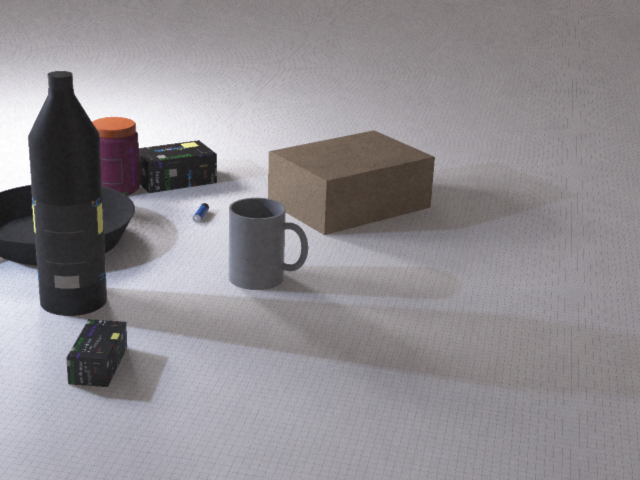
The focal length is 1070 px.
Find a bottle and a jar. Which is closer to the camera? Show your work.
Bottle: pixel (67, 203), depth: about 132.7 cm
Jar: pixel (119, 153), depth: about 173.7 cm
Compare the depths: 132.7 < 173.7
Closer to the camera: bottle
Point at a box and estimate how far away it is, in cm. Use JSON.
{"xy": [350, 180], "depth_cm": 165.3}
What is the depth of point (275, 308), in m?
1.432
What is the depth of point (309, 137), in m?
2.094
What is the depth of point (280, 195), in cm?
173.9
